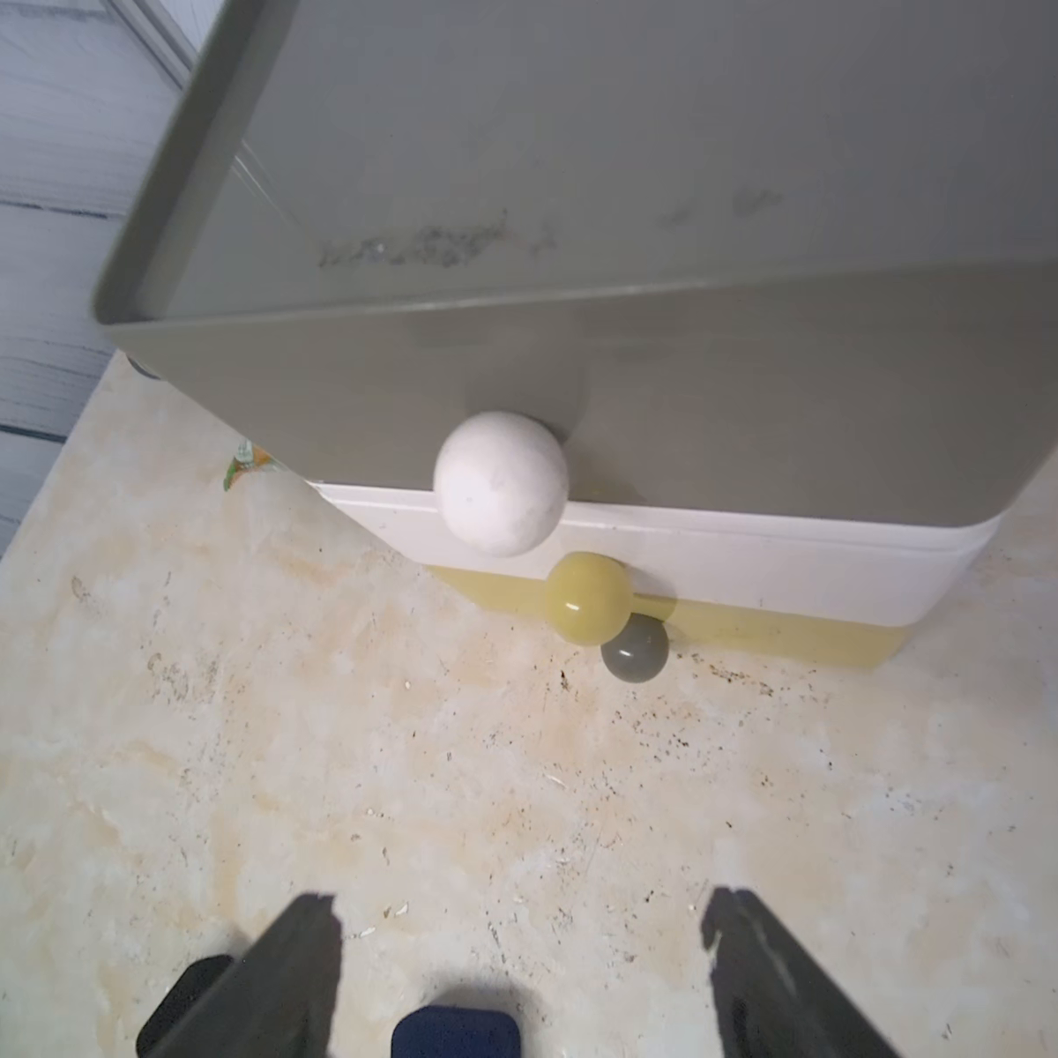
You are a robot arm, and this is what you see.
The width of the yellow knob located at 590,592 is 2.8 centimeters.
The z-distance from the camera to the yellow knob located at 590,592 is 18.6 centimeters.
